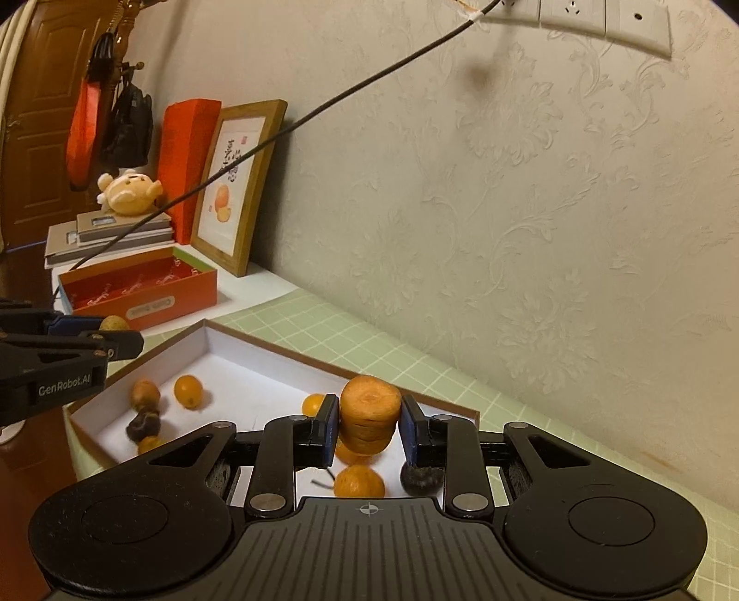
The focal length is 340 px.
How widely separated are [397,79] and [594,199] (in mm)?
326

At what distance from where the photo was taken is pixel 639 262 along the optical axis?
303mm

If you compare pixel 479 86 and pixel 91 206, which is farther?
pixel 91 206

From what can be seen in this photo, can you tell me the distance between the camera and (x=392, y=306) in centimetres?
54.0

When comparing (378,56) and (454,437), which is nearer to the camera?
(454,437)

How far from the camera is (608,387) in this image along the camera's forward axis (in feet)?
1.165

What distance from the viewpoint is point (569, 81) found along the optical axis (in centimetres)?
28.7

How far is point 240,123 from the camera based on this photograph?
23.82 inches

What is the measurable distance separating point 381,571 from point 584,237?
1.347 feet

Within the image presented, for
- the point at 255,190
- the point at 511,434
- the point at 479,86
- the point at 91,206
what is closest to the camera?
the point at 511,434

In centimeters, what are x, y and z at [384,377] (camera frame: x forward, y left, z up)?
(42.0, -1.8, -7.0)

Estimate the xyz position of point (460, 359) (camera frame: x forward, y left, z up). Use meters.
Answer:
(0.487, -0.130, -0.059)

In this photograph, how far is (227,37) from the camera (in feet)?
2.112

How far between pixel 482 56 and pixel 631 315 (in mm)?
379

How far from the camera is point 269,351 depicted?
0.368 metres

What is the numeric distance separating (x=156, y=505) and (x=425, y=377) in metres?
0.396

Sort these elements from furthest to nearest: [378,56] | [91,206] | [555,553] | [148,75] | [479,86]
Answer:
[148,75]
[91,206]
[378,56]
[479,86]
[555,553]

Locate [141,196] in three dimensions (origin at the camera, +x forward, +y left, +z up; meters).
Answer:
(0.699, 0.584, 0.313)

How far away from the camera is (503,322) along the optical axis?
0.432 metres

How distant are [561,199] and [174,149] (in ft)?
2.820

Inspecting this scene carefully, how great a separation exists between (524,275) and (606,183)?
158 millimetres

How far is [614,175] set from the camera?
0.295 metres

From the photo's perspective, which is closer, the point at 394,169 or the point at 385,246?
the point at 394,169
